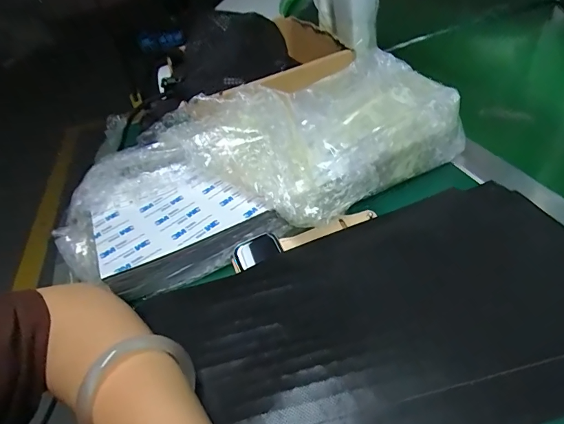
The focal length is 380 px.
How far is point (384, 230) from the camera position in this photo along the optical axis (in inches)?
12.79

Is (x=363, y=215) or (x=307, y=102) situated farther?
(x=307, y=102)

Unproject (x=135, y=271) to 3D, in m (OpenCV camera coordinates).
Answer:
(-0.114, 0.046, 0.298)

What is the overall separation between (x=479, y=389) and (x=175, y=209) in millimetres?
263

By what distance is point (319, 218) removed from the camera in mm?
301

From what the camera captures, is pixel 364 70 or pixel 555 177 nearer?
pixel 364 70

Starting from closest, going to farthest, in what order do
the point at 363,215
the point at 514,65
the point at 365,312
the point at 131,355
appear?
the point at 131,355, the point at 365,312, the point at 363,215, the point at 514,65

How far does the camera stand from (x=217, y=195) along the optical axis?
0.344m

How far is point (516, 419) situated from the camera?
207 mm

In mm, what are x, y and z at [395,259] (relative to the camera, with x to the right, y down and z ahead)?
(92, 39, 310)

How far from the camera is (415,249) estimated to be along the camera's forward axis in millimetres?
312

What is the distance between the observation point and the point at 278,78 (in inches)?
16.18

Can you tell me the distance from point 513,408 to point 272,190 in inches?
8.42

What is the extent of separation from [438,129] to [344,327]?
0.634 feet

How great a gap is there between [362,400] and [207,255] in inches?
6.47

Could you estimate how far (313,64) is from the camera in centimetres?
41.6

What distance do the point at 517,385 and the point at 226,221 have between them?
22.7cm

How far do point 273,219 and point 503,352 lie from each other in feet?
0.614

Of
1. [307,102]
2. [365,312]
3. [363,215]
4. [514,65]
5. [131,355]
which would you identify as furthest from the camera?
[514,65]

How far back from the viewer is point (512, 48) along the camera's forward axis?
2.790 feet

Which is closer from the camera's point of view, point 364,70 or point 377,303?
point 377,303

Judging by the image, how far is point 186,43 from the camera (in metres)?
0.451

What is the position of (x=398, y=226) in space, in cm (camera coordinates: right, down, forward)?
(9.9, 1.3, 32.5)
